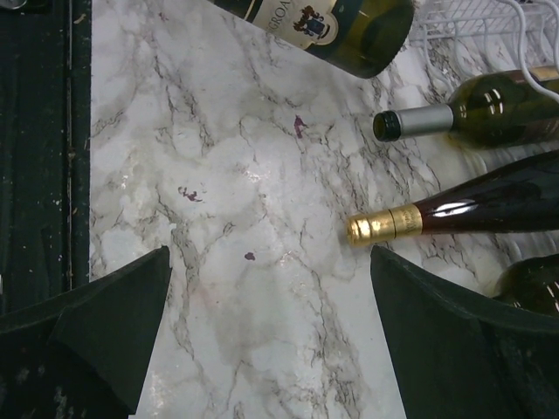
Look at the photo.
**From the camera's view, which side of the dark cap at pixel (387, 128) should you push, right or left, to slide it toward the olive-green wine bottle at pixel (530, 281)?**
left

**If the dark cap at pixel (387, 128) were nudged slightly to the right from the camera's view, would the dark cap at pixel (387, 128) and the olive-green wine bottle at pixel (530, 281) end up closer together or further apart?**
closer together

